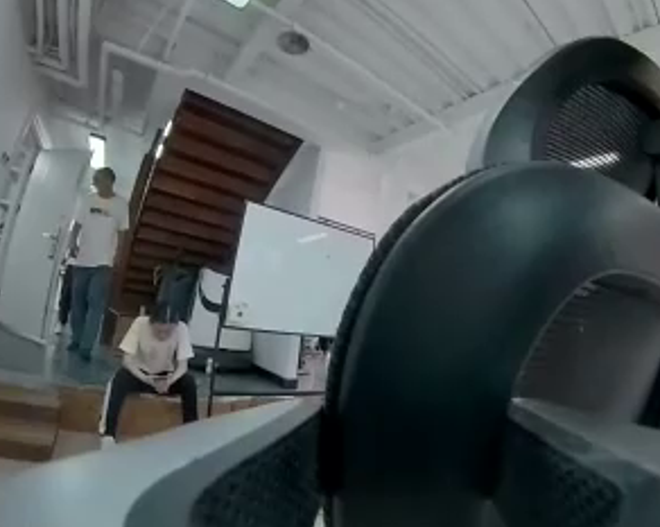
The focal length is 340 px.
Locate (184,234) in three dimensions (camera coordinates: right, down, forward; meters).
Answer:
(-1.737, -0.332, 4.051)

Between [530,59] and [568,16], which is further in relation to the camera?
[530,59]

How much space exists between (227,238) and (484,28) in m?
3.499

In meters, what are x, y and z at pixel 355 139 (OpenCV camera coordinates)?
(0.236, -1.255, 3.327)

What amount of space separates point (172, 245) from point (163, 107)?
166.0 centimetres

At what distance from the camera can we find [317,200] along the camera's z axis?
322.8 centimetres

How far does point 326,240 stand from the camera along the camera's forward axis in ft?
8.960

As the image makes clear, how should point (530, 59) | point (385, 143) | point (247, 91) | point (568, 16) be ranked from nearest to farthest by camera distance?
1. point (568, 16)
2. point (530, 59)
3. point (247, 91)
4. point (385, 143)

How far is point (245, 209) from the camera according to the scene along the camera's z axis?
241.3 cm

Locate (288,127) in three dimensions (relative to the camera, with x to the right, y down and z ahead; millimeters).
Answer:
(-418, -1258, 3103)

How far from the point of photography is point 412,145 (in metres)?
3.139

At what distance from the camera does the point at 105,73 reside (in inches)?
97.59

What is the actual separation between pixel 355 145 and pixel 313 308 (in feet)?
5.671

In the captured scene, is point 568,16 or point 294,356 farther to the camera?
point 294,356

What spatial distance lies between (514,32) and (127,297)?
482.3 cm

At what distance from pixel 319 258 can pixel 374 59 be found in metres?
1.592

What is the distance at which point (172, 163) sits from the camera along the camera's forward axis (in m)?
3.405

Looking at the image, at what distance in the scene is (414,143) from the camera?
310.8 centimetres

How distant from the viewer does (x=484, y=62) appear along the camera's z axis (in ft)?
6.921

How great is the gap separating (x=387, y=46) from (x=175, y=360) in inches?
101.77

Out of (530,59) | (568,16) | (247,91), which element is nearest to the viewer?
(568,16)

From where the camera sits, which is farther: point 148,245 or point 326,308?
point 148,245

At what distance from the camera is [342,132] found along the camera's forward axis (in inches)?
127.05
